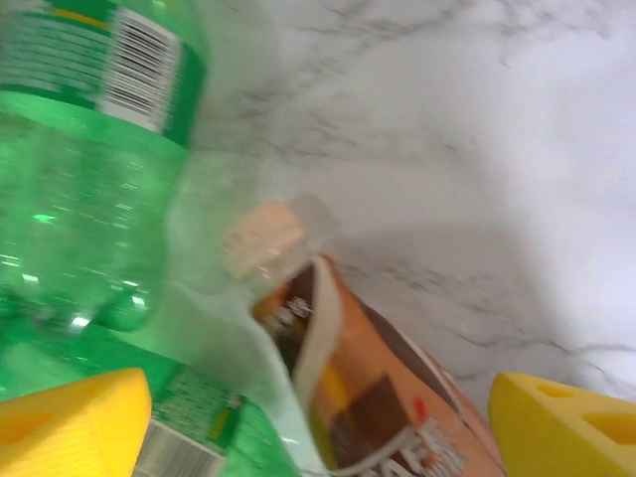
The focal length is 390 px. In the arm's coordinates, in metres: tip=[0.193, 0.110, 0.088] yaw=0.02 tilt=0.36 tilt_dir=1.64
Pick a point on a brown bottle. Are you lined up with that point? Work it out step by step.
Brown bottle: pixel (388, 414)
Going straight down, the gripper lands at: (323, 341)
Error right in the image ≈ 0.021 m
Error up in the image ≈ -0.020 m
Image right, in the arm's axes = (cos(yaw), sin(yaw)) = (cos(0.02), sin(0.02)) = (1.000, 0.020)
Image up, in the arm's axes = (-sin(yaw), cos(yaw)) = (-0.020, 1.000)
Move = error right * image right + error up * image up = 0.021 * (1.000, 0.020) + (-0.020) * (-0.020, 1.000) = (0.021, -0.020) m
New position = tip + move = (0.193, 0.110) + (0.021, -0.020) = (0.214, 0.090) m
Distance to move = sqrt(0.021^2 + (-0.020)^2) = 0.029 m
Lined up (within 0.02 m)? 0.029 >= 0.02, so no
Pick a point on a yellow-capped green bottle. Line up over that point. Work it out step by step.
Yellow-capped green bottle: pixel (102, 77)
Going straight down, the gripper lands at: (323, 341)
Error right in the image ≈ -0.062 m
Error up in the image ≈ 0.081 m
Image right, in the arm's axes = (cos(yaw), sin(yaw)) = (cos(0.02), sin(0.02)) = (1.000, 0.020)
Image up, in the arm's axes = (-sin(yaw), cos(yaw)) = (-0.020, 1.000)
Move = error right * image right + error up * image up = -0.062 * (1.000, 0.020) + 0.081 * (-0.020, 1.000) = (-0.064, 0.080) m
New position = tip + move = (0.193, 0.110) + (-0.064, 0.080) = (0.129, 0.190) m
Distance to move = sqrt((-0.064)^2 + 0.080^2) = 0.102 m
Already lined up (within 0.02 m)? 0.102 >= 0.02, so no
